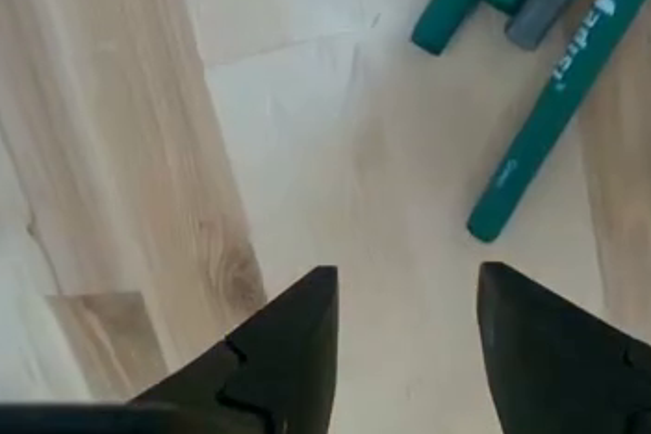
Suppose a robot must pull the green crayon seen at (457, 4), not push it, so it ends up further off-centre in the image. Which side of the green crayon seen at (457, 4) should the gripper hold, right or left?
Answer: right
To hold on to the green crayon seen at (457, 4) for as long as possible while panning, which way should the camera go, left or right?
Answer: right
